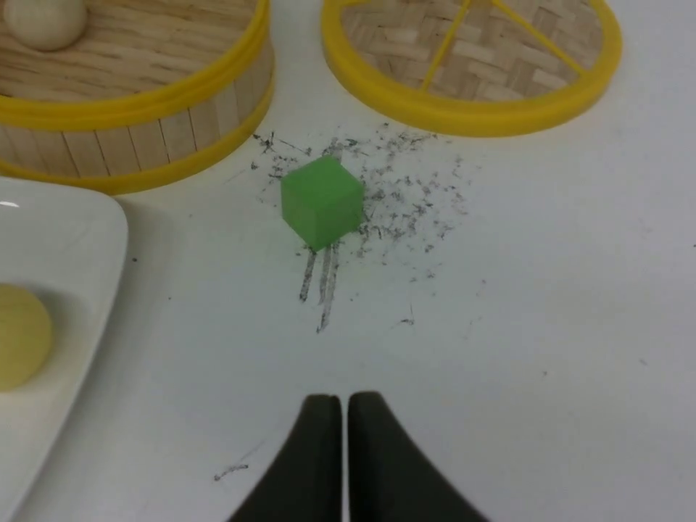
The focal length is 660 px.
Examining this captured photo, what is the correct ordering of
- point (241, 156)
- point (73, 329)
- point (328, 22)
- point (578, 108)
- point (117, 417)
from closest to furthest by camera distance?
point (117, 417) < point (73, 329) < point (241, 156) < point (578, 108) < point (328, 22)

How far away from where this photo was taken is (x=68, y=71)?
42.8 cm

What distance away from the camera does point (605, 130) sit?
456mm

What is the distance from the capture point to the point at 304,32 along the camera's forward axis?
51.6cm

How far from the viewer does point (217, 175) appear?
1.362 feet

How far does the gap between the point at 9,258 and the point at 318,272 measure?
17.2cm

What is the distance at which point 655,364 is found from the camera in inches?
13.53

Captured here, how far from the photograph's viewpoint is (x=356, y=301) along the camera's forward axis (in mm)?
360

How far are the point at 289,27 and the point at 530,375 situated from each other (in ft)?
1.093

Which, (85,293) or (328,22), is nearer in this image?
(85,293)

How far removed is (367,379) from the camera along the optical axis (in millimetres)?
330

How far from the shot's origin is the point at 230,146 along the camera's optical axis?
42.4cm

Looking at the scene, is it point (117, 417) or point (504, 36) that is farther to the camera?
point (504, 36)

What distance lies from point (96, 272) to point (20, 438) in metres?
0.094

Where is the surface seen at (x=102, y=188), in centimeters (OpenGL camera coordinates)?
(-14.9, 4.4, -39.5)

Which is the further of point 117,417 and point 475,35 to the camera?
point 475,35

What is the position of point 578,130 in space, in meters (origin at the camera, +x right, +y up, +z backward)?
(0.155, 0.088, -0.455)

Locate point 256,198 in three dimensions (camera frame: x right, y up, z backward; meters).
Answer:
(-0.057, 0.039, -0.405)

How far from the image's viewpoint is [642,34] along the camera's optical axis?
1.736ft

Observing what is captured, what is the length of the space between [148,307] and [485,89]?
0.853 feet

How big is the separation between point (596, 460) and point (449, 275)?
4.73 inches

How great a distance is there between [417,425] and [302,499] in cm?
24.5

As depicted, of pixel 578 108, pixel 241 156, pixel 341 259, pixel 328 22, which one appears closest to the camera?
pixel 341 259
